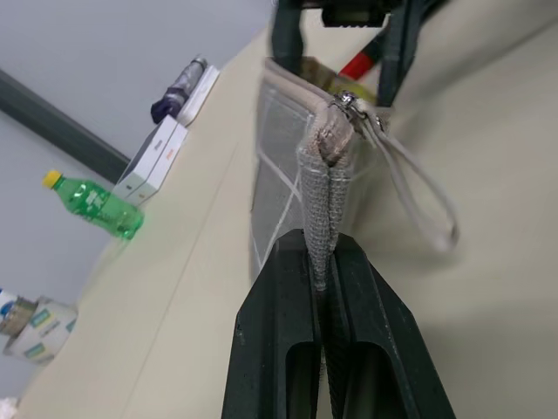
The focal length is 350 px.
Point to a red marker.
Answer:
[359,63]

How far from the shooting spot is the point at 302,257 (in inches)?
2.88

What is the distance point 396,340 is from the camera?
6.0 centimetres

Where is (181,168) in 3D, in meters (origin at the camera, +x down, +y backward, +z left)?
(-0.074, -0.579, 0.163)

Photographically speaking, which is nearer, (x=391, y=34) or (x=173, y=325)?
(x=391, y=34)

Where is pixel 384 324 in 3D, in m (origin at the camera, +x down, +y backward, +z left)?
(0.020, -0.062, -0.019)

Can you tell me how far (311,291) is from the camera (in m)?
0.067

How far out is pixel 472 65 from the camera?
0.206 meters

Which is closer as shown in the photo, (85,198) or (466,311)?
(466,311)

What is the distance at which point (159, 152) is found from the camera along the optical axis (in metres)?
0.628

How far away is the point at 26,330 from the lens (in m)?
0.480

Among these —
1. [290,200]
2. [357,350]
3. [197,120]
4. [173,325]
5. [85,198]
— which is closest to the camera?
[357,350]

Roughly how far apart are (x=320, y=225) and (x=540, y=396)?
0.091m

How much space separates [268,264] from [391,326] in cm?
2.7

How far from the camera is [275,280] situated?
69 millimetres

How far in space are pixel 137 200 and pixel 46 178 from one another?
0.154 metres

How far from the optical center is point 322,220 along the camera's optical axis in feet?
0.238

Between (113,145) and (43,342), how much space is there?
24.05 inches
